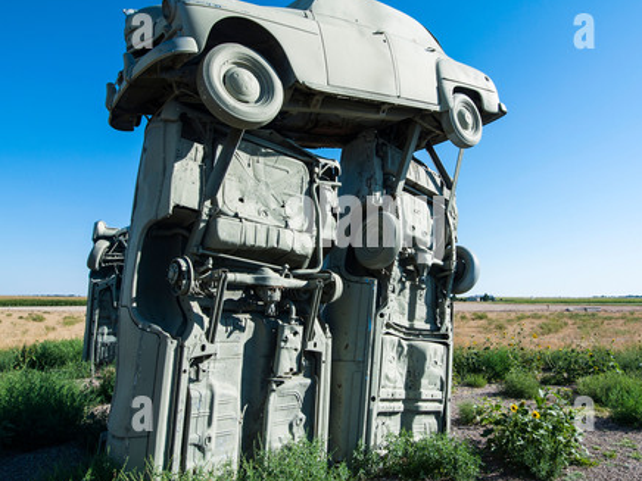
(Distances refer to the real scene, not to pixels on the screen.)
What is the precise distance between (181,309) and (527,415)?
461 cm

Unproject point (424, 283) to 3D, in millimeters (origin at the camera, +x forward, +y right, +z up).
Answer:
(7022, 1496, -613)

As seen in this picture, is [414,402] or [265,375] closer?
[265,375]

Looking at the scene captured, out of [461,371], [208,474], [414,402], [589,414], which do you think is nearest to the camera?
[208,474]

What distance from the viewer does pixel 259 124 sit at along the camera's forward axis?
493 cm

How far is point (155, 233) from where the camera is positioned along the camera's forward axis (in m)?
5.18

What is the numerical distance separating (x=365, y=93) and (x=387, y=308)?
2632 millimetres

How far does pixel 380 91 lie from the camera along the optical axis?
5.81 metres

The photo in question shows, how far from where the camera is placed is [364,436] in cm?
588

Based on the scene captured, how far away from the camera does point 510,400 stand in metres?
10.4

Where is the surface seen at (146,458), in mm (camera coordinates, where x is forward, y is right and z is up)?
(4439, -1494, -1882)

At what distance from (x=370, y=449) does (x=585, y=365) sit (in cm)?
929

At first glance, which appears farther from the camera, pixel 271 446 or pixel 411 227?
pixel 411 227

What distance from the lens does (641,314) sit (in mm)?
44114

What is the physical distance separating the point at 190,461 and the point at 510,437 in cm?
399

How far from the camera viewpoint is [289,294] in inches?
226

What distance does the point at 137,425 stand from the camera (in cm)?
450

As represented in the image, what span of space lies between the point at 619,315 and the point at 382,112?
4412 cm

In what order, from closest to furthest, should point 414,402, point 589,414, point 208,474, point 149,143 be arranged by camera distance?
point 208,474, point 149,143, point 414,402, point 589,414

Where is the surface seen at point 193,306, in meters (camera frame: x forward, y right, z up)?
(4.89, -1.21, -0.63)

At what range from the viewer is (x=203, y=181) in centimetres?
507

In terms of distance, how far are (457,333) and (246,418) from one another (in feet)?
76.5

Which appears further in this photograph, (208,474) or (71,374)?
(71,374)
